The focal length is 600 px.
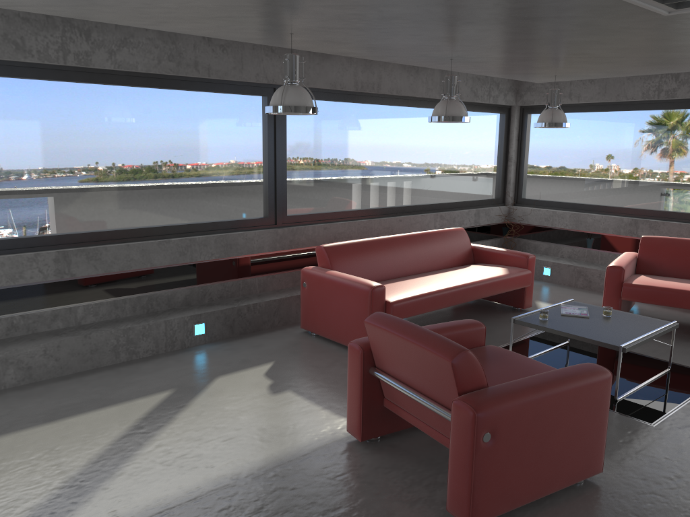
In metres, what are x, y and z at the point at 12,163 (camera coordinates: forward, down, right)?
(4.76, -0.75, -2.65)

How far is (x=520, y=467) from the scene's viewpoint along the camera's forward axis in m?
3.00

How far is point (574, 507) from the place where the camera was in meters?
3.15

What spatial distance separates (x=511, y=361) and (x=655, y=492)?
1.04 metres

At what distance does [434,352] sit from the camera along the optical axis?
3.02 m

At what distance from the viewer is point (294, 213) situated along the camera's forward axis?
263 inches

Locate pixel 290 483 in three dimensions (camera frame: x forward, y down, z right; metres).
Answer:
(3.34, 1.26, -0.30)

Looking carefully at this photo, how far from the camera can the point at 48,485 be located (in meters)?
3.28

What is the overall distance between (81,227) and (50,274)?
1.63ft

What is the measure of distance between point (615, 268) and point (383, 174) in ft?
9.53

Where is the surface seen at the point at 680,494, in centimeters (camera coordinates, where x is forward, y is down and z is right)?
(329, 130, 185)

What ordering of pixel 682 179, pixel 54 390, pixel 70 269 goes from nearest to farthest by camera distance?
pixel 54 390 < pixel 70 269 < pixel 682 179

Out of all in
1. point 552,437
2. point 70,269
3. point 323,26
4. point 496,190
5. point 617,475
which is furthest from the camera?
point 496,190

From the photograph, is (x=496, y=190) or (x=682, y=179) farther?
(x=496, y=190)

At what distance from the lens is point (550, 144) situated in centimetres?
873

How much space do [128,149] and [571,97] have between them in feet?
19.4

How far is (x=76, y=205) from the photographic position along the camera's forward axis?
513 cm

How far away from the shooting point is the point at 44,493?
127 inches

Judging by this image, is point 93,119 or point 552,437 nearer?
point 552,437

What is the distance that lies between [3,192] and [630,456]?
4.92m

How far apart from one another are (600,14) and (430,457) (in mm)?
2834

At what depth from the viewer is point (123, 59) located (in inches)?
199
